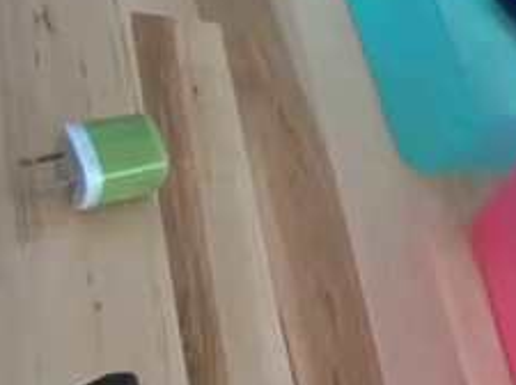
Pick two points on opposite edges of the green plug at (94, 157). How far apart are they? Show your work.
Physical span ≈ 3.2 cm
Edge pixels: (87, 122), (105, 205)
Span in pixels = √((105 − 87)² + (205 − 122)²) = 85 px
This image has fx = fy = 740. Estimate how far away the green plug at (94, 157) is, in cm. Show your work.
Depth = focal length × physical span / span in pixels = 740 × 3.2 / 85 = 27.9 cm
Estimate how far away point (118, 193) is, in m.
0.292
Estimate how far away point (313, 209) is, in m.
0.351
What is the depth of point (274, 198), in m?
0.343
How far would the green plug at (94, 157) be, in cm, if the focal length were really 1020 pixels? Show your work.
Depth = focal length × physical span / span in pixels = 1020 × 3.2 / 85 = 38.4 cm
